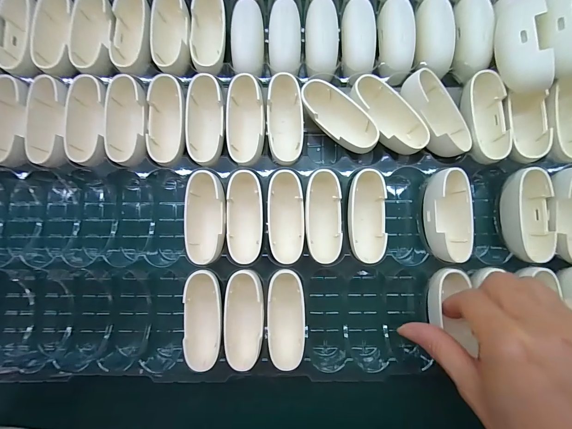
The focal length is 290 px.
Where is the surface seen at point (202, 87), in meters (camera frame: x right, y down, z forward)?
(-0.068, -0.103, 0.238)

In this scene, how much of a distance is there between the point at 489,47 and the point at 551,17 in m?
0.039

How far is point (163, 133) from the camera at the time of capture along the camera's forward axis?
0.798ft

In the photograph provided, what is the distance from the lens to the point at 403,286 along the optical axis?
241 mm

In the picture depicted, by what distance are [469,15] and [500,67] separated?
0.168ft

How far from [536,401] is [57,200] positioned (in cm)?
34.4

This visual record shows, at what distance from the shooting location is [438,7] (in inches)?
9.19

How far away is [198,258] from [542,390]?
0.211m

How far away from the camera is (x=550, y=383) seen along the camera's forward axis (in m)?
0.138

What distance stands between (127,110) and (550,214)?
346 mm

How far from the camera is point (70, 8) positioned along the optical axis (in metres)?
0.239

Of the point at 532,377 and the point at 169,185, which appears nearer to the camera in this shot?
the point at 532,377

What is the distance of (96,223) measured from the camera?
247mm

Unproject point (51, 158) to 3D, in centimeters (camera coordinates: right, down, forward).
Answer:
(-17.8, -4.3, 22.3)

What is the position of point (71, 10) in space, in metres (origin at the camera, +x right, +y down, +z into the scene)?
(-0.173, -0.165, 0.238)

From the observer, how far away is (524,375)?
0.466 feet

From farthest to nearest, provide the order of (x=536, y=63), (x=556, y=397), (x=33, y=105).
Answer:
(x=33, y=105) → (x=536, y=63) → (x=556, y=397)

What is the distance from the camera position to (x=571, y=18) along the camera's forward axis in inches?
7.99

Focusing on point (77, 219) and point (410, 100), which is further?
point (77, 219)

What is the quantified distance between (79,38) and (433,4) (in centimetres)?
28.8

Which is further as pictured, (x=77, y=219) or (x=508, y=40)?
(x=77, y=219)

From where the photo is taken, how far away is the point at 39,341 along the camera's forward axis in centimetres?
23.6

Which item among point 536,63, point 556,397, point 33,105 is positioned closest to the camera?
point 556,397
